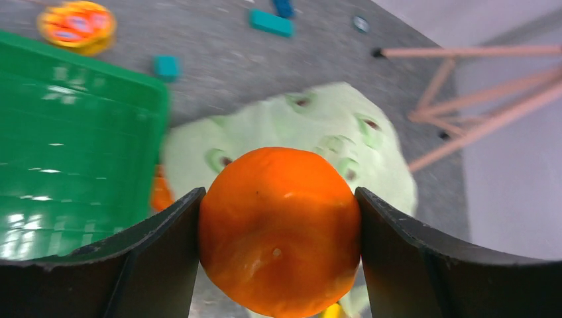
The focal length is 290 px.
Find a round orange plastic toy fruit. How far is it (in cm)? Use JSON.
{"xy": [280, 215], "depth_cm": 10.5}
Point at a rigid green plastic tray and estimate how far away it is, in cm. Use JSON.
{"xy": [85, 107], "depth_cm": 30.5}
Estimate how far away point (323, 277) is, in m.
0.11
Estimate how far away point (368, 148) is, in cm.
33.4
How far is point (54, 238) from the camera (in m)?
0.28
